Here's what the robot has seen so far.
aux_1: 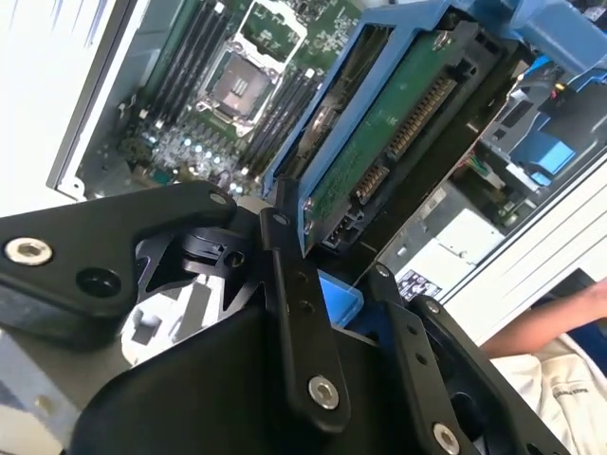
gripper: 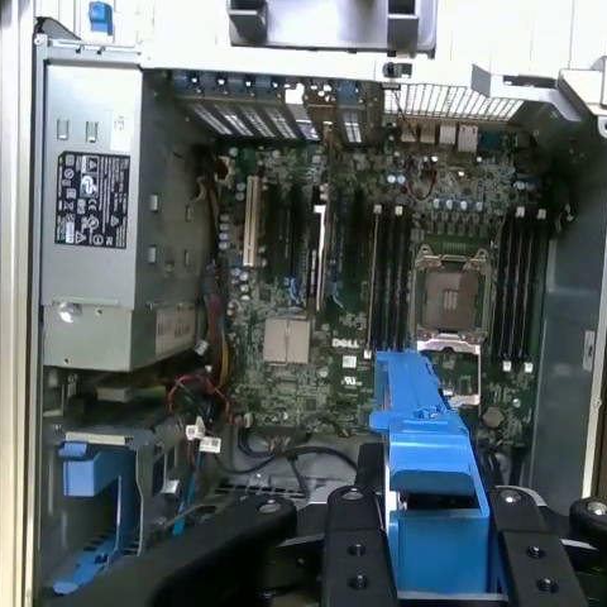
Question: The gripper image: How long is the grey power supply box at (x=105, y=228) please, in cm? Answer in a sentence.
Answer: In real life, the grey power supply box at (x=105, y=228) is about 22 cm long.

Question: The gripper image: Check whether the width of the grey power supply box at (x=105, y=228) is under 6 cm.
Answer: No

